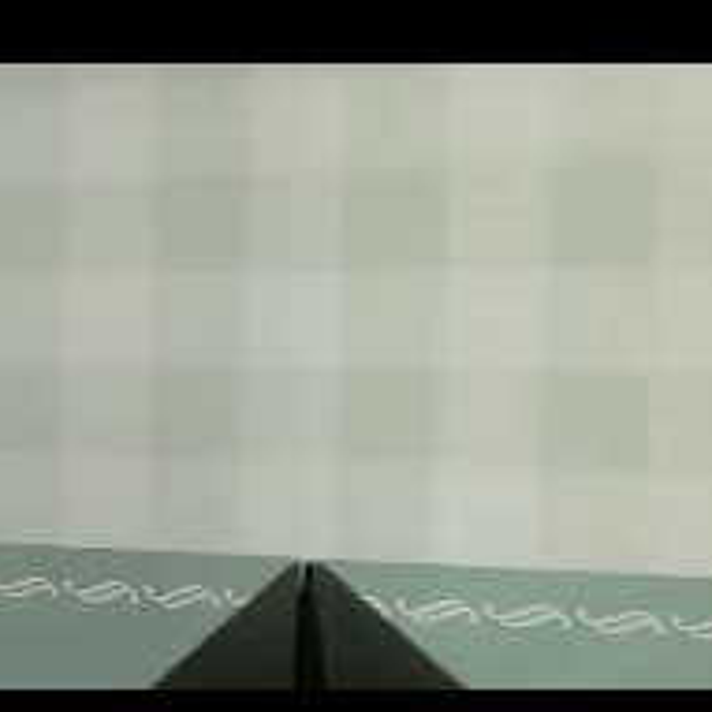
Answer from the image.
The image puts the spot at (x=497, y=300) at a depth of 362 mm.
The camera sees the spot at (x=572, y=665) at a depth of 352 mm.
From the lens, the spot at (x=273, y=434) is about 366 mm away.
From the lens, the spot at (x=609, y=247) is about 357 mm away.
